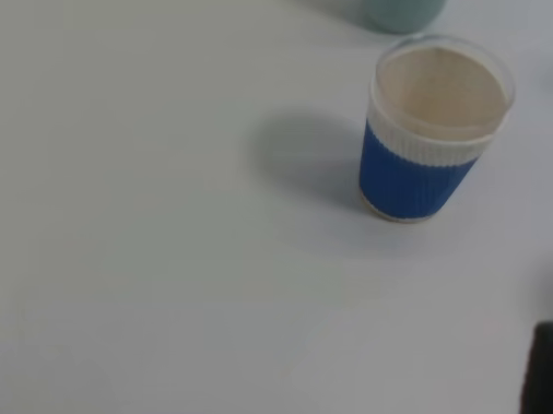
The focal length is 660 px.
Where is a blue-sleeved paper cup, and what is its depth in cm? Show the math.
Pixel: (442, 93)
Edges: (379, 214), (466, 41)
Size in the image = √((466 - 379)² + (214 - 41)²) = 194 px
Actual size ≈ 9.7 cm
Depth = focal length · actual size / size in the image = 660 · 9.7 / 194 = 33.0 cm
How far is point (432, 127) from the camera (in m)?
0.29
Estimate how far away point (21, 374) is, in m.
0.31
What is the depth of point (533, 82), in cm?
43.4
